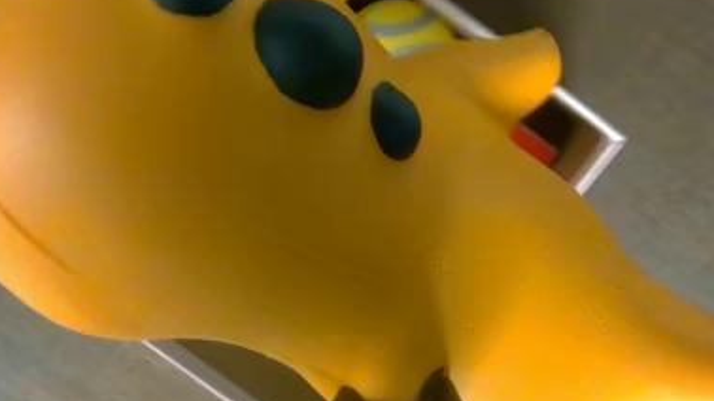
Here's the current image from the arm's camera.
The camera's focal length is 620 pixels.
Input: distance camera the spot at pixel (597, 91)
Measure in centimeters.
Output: That's 31.2cm.
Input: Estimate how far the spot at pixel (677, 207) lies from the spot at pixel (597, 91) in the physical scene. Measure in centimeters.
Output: roughly 7.5cm
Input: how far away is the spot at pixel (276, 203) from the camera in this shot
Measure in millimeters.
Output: Estimated at 76mm.
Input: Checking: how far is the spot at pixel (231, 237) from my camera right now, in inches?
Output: The spot at pixel (231, 237) sits about 2.9in away.
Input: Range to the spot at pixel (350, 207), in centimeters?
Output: Roughly 8.3cm from the viewpoint.
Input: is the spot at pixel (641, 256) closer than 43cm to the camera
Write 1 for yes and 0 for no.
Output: 1
